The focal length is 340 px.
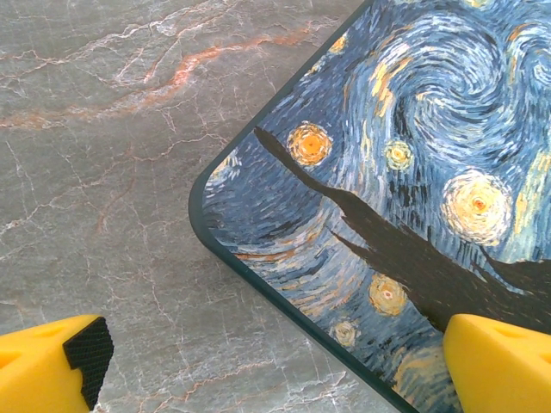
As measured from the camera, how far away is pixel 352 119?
0.326ft

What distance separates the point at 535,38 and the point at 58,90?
201 millimetres

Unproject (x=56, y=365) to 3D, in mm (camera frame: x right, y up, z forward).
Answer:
(-47, -34, 73)

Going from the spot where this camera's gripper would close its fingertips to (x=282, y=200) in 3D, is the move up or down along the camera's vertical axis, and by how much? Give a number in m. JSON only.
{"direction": "up", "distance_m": 0.037}

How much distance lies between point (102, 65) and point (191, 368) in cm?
15.3

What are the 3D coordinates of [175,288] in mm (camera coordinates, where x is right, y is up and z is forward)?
(-44, -37, 156)

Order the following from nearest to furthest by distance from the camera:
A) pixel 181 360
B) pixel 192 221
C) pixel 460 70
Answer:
pixel 192 221
pixel 460 70
pixel 181 360

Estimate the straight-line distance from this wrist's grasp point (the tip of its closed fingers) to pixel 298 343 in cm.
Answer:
7.2

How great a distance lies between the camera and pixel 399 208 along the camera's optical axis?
0.097 m

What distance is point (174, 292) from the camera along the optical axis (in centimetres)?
15.5

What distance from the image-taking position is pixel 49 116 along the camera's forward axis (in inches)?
6.36

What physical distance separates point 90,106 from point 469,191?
0.551 ft

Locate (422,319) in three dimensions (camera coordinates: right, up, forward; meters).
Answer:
(0.041, -0.031, 0.092)

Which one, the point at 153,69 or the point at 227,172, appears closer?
the point at 227,172

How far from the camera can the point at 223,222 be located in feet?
0.292

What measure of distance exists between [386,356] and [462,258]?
3.6 centimetres

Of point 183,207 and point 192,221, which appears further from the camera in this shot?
point 183,207

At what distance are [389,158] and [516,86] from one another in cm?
5.4

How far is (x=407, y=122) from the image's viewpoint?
0.334ft

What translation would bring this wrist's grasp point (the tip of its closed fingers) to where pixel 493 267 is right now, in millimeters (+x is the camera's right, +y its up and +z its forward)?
(64, 17, 4)

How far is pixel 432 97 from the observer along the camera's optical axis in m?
0.105

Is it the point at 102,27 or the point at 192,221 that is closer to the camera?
the point at 192,221

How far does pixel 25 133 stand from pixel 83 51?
5.1 cm

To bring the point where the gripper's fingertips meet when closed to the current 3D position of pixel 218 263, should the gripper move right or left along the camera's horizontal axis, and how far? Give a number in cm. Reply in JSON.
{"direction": "left", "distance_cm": 2.6}

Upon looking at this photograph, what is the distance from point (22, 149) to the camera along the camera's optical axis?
15.7 centimetres

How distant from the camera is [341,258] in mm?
92

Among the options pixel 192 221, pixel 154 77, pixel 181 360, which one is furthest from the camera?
pixel 154 77
